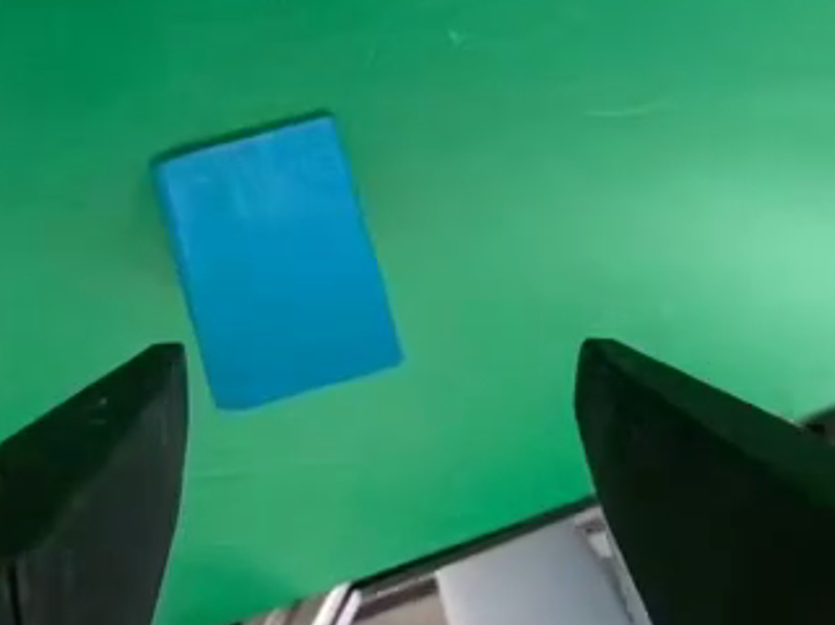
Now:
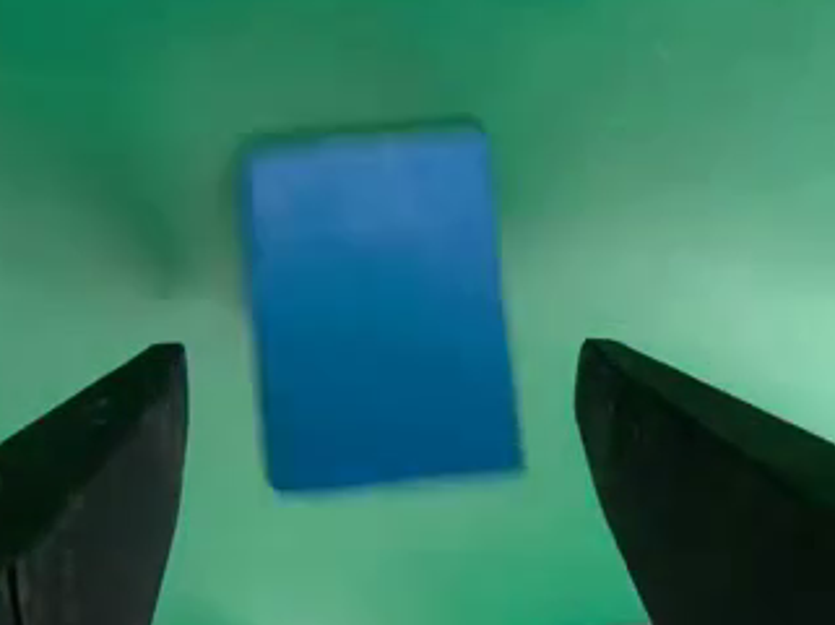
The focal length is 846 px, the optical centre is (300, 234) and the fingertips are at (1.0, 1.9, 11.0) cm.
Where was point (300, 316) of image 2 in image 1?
[221, 280]
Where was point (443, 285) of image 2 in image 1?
[325, 241]
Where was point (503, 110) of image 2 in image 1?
[350, 103]
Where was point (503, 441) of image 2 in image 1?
[388, 346]
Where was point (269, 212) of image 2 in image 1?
[182, 204]
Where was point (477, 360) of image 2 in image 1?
[360, 294]
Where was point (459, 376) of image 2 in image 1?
[348, 307]
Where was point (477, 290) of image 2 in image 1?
[352, 240]
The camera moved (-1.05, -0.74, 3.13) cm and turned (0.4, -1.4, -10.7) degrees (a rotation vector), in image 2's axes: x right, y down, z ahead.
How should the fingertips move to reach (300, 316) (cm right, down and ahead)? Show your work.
In image 1: (221, 280)
Lens distortion: small
Corrected for the turn = (221, 280) rotated by (-0.4, 1.4, 10.7) degrees = (234, 272)
Shift in x = 234 - 300 = -66 px
Pixels from centre = 234 - 300 = -66 px
Depth = (focal length * move right - pixels from centre * move ahead) / shift = (846 * (-1.05) - (-66) * 3.13) / (-66) = (-888.3 - (-206.58)) / (-66) = -681.72 / (-66) = 10.3 cm
Right of the camera = (x - centre x) * depth / focal length = (300 - 300) * 10.3 / 846 = 0.0 cm
Down from the camera = (y - centre y) * depth / focal length = (316 - 234) * 10.3 / 846 = 1.0 cm
Offset = (right, down, depth) - fingertips = (0.0, 1.0, 10.3) - (1.0, 1.9, 11.0) = (-1.0, -0.9, -0.7) cm
Would closing now pinch that exact spot? maybe
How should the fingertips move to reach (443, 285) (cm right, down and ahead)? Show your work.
In image 1: (325, 241)
Lens distortion: small
Corrected for the turn = (325, 241) rotated by (-0.4, 1.4, 10.7) degrees = (343, 253)
Shift in x = 343 - 443 = -100 px
Pixels from centre = 343 - 300 = 43 px
Depth = (focal length * move right - pixels from centre * move ahead) / shift = (846 * (-1.05) - 43 * 3.13) / (-100) = (-888.3 - 134.59) / (-100) = -1022.89 / (-100) = 10.2 cm
Right of the camera = (x - centre x) * depth / focal length = (443 - 300) * 10.2 / 846 = 1.7 cm
Down from the camera = (y - centre y) * depth / focal length = (285 - 234) * 10.2 / 846 = 0.6 cm
Offset = (right, down, depth) - fingertips = (1.7, 0.6, 10.2) - (1.0, 1.9, 11.0) = (0.7, -1.3, -0.8) cm
Would closing now pinch that exact spot? maybe
